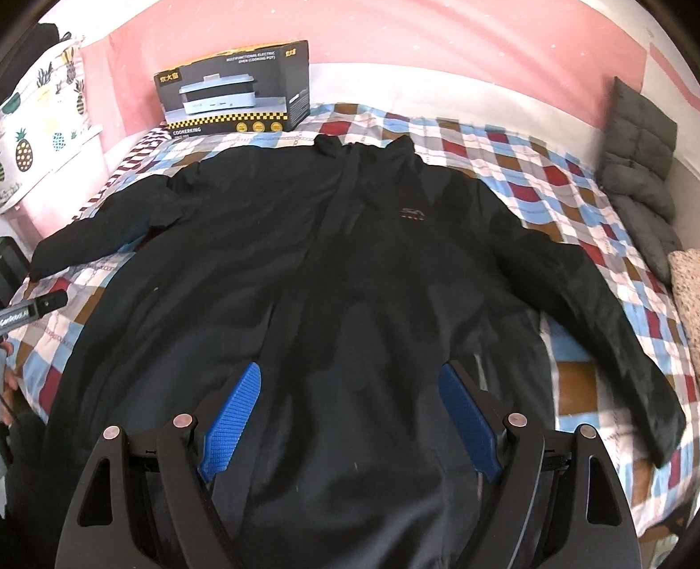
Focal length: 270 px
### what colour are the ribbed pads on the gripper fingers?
The ribbed pads are blue.

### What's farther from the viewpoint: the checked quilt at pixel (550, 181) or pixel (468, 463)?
The checked quilt at pixel (550, 181)

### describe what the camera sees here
A black jacket is spread out with its sleeves apart on a bed with a checked cover, with a boxed electric cooker behind it and two gripper fingers in the foreground.

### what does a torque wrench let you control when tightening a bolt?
How much torque is applied

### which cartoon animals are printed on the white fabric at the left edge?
No animals, it has pineapples on it

